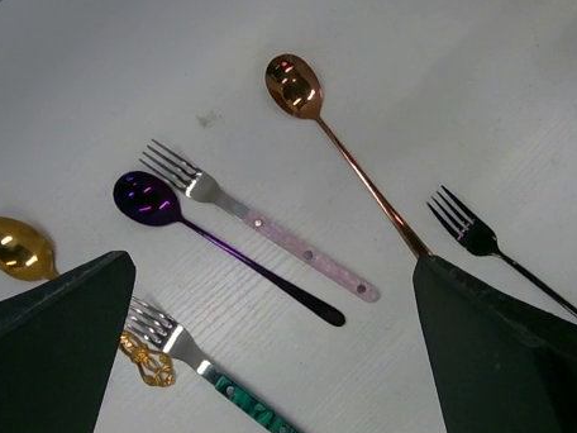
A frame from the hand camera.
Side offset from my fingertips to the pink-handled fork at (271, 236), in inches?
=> left by 0.4
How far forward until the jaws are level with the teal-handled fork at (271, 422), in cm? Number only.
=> 2.1
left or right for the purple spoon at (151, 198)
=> left
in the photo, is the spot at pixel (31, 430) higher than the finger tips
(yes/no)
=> No.
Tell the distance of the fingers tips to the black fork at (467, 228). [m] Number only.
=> 0.249
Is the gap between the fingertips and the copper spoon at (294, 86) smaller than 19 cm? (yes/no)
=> No.
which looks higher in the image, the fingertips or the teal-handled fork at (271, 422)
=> The fingertips.
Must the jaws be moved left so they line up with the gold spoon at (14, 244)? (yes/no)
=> Yes.
